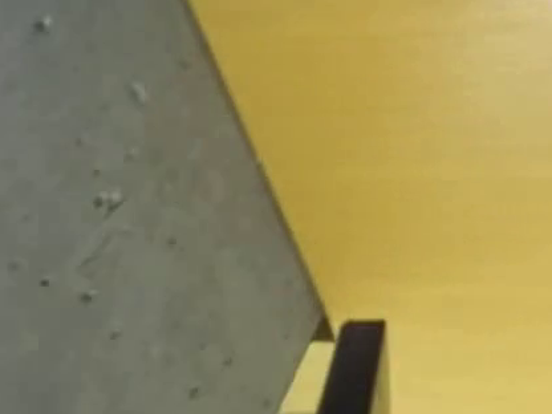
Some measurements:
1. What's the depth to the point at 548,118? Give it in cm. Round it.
57 centimeters
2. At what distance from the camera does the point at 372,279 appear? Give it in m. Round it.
0.73 meters
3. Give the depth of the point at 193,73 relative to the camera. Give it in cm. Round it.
63 centimeters
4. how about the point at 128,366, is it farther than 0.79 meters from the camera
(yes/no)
no
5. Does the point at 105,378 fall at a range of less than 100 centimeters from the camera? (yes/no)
yes
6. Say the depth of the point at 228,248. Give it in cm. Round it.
67 centimeters
